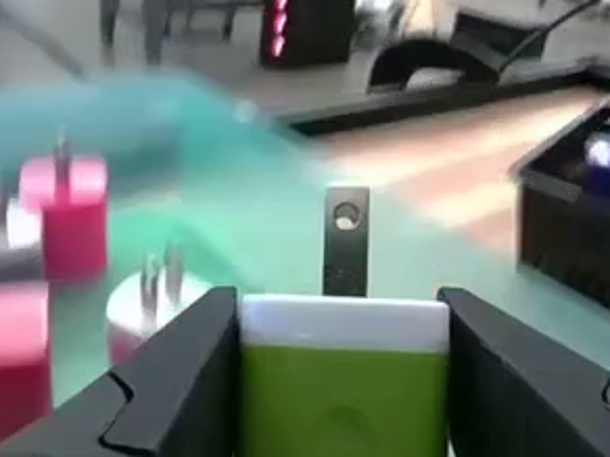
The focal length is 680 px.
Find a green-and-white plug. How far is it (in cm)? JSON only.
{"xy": [341, 420], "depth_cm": 8.6}
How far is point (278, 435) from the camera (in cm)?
8.7
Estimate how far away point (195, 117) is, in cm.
32.8
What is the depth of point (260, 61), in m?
3.550
